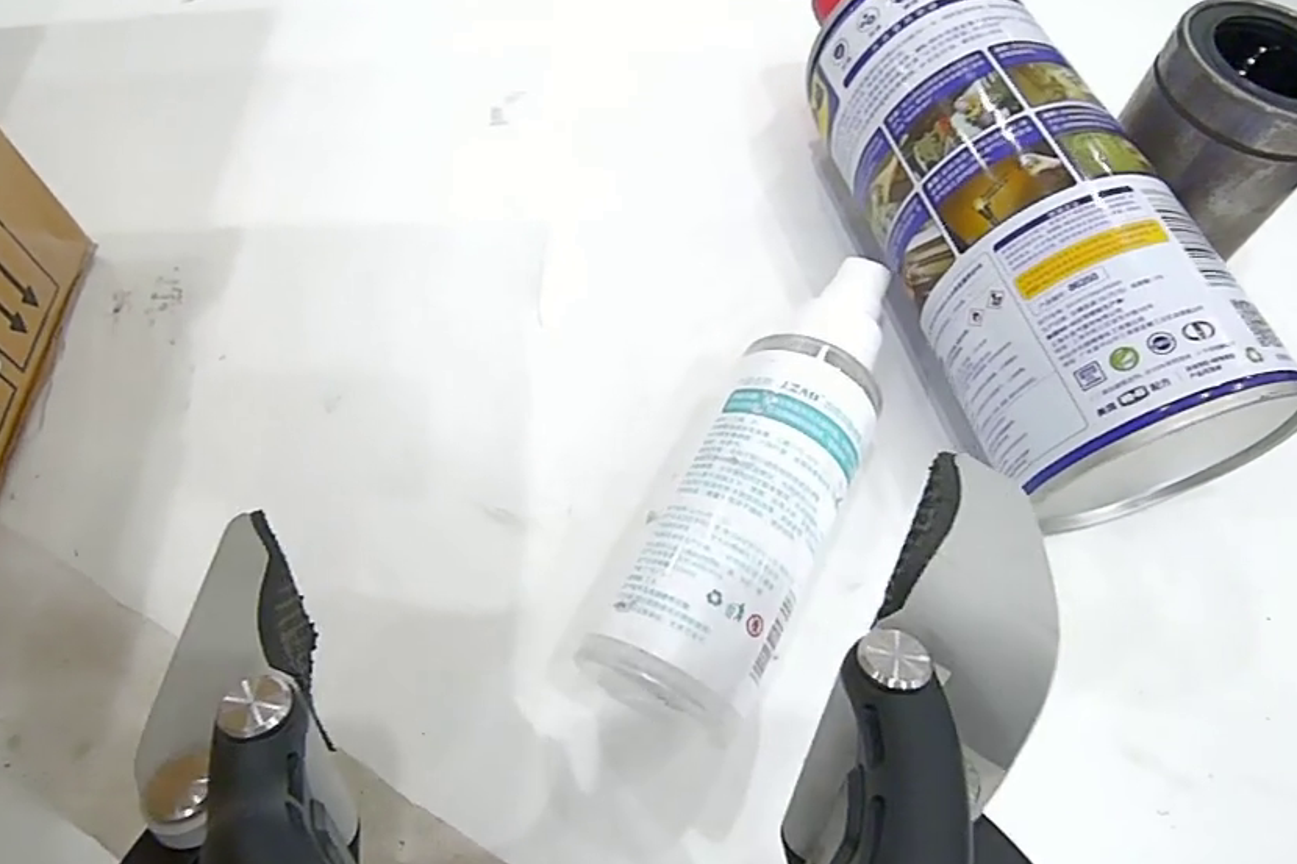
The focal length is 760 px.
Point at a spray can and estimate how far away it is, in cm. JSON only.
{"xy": [1105, 355], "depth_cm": 15.3}
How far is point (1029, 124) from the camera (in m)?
0.18
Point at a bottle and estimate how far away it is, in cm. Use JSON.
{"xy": [722, 641], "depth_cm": 16.5}
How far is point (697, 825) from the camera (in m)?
0.17
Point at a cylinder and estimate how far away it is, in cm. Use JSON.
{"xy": [1250, 91], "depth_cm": 17.6}
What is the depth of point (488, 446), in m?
0.22
